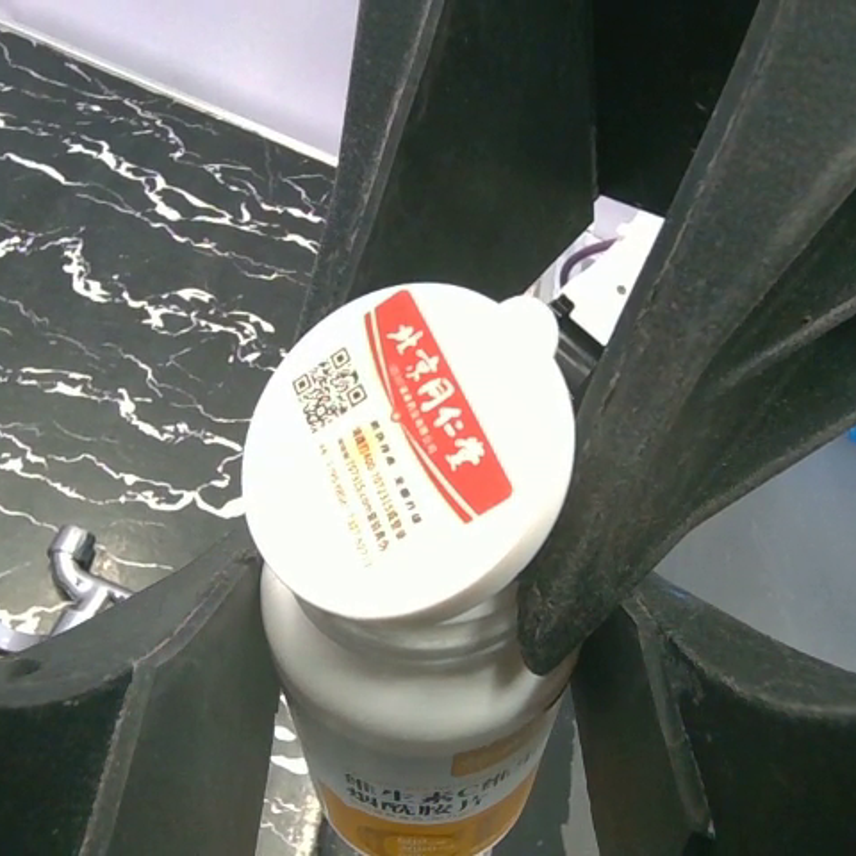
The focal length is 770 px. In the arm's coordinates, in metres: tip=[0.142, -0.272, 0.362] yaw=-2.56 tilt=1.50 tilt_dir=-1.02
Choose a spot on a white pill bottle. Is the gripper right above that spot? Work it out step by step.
White pill bottle: at (418, 714)
Spot straight below the gripper: (424, 526)
Gap right in the image ≈ -0.011 m
Gap up in the image ≈ -0.044 m
Image right, in the arm's axes = (cos(yaw), sin(yaw)) = (cos(-2.56), sin(-2.56)) = (-0.836, -0.549)
Image up, in the arm's axes = (-sin(yaw), cos(yaw)) = (0.549, -0.836)
Move = gap right · image right + gap up · image up = -0.011 · (-0.836, -0.549) + (-0.044) · (0.549, -0.836) = (-0.015, 0.043) m
Goal = tip + move = (0.142, -0.272) + (-0.015, 0.043) = (0.127, -0.229) m
Distance to move = √((-0.015)² + 0.043²) = 0.046 m
Lined up (within 0.02 m)? 0.046 ≥ 0.02, so no
